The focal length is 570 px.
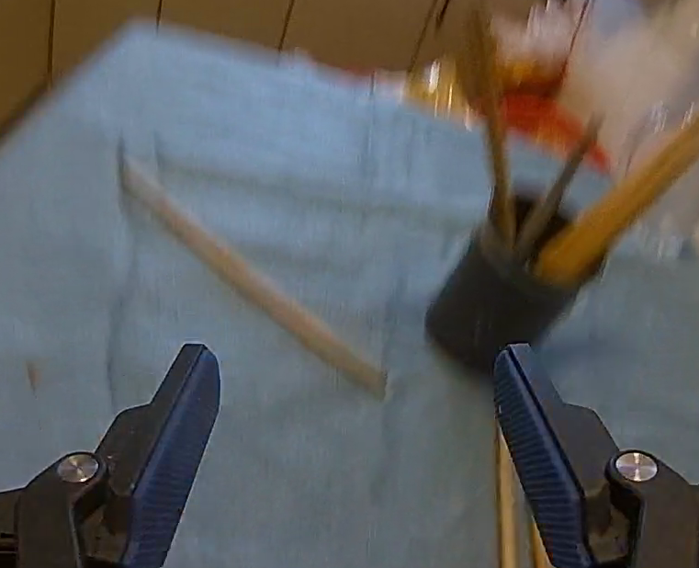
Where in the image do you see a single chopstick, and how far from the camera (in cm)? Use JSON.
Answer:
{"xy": [251, 277], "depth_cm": 36.4}

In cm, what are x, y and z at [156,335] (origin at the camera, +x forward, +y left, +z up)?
(31.1, 11.0, -3.1)

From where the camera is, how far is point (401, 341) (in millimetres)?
366

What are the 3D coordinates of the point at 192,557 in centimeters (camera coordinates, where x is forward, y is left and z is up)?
(23.2, 7.1, -12.8)

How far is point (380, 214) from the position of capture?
45.5 cm

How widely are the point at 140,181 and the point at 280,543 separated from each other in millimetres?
273

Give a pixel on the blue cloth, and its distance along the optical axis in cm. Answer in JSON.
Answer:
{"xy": [87, 331], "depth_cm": 29.5}

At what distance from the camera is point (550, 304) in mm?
315

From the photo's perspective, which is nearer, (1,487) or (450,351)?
(1,487)

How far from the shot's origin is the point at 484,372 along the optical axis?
36.3cm

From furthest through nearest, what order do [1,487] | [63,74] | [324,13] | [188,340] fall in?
[63,74] > [324,13] > [188,340] > [1,487]

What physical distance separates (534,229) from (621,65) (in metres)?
0.932

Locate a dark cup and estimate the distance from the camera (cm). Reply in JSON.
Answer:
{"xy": [501, 300], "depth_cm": 32.2}

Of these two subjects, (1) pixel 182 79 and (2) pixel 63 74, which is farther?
(2) pixel 63 74

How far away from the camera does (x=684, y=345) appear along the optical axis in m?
0.457

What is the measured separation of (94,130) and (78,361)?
22.3 cm

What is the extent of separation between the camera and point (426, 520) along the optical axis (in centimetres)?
28.2

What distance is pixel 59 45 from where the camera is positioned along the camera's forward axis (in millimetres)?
1474

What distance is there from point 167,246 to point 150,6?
134.9cm

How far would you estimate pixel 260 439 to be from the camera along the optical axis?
28.8cm
